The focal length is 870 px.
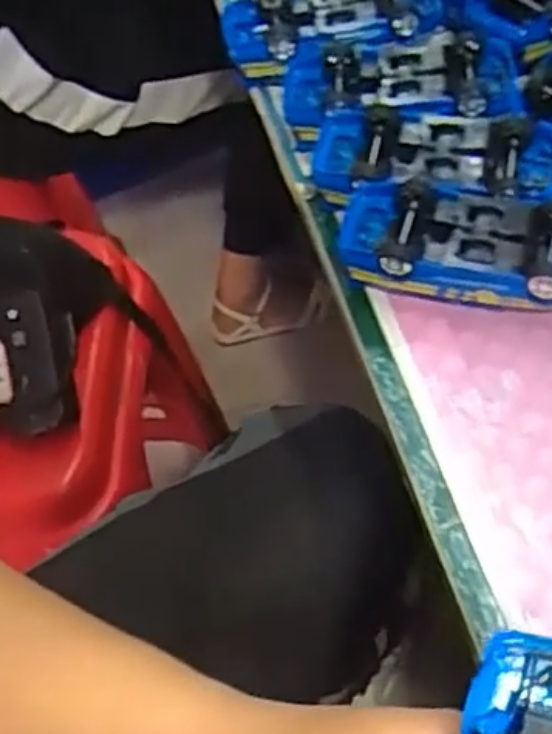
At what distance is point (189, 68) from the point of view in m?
1.041

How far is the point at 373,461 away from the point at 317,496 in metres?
0.046

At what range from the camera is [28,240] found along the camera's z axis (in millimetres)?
745

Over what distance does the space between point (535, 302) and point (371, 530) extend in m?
0.222

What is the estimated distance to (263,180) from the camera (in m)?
1.595

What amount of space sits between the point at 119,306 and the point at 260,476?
0.830 feet

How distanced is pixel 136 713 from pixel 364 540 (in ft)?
1.026

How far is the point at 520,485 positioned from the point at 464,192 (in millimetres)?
163

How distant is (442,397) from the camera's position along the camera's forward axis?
428 mm

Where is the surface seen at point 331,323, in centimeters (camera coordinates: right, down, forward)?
(9.0, -6.5, 139.2)

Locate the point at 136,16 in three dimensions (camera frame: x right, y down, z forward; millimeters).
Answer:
(-161, -417, 1136)

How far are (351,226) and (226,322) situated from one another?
897 mm

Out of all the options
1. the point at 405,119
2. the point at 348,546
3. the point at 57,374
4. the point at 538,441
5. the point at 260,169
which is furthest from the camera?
the point at 260,169

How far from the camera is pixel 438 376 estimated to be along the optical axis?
43.9 centimetres

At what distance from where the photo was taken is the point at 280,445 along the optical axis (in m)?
0.625

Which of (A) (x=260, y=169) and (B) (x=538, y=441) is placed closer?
(B) (x=538, y=441)

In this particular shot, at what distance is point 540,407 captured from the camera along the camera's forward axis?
418mm

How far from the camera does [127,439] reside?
78.2 cm

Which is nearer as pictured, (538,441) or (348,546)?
(538,441)

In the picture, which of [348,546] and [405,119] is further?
[348,546]

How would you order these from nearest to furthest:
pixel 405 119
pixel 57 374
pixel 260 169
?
1. pixel 405 119
2. pixel 57 374
3. pixel 260 169

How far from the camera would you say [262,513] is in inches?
23.30

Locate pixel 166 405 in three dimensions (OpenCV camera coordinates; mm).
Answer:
(-137, 52, 1142)
